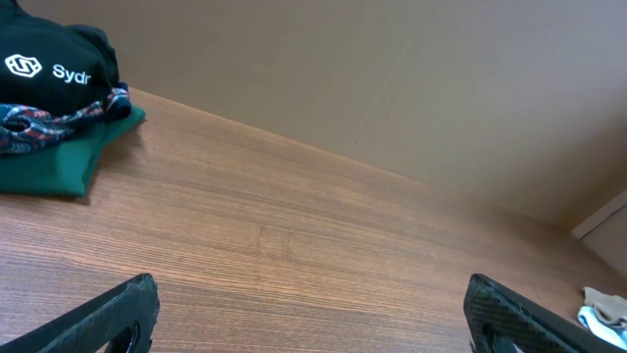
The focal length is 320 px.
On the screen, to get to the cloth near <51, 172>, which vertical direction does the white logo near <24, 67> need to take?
Down.
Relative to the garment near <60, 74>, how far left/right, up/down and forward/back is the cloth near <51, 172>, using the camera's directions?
Left 0.4 cm; down 9.1 cm; back 0.5 cm.
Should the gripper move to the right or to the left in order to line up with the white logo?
Left.
